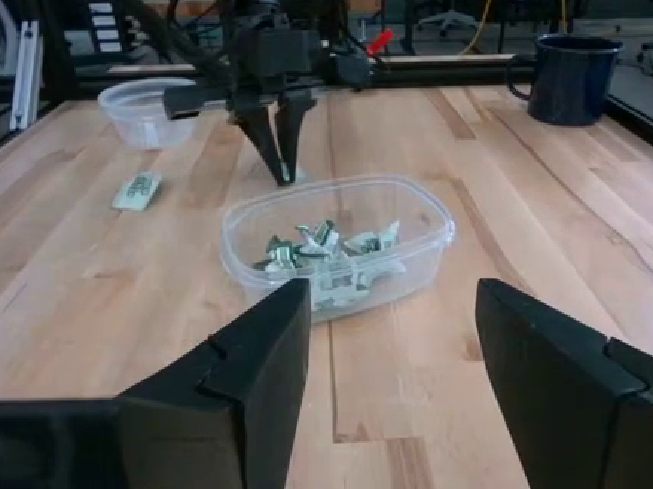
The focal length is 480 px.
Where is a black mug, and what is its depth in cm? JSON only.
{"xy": [574, 66], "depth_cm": 54.5}
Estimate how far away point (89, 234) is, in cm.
38.5
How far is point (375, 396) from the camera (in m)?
0.254
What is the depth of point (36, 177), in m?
0.470
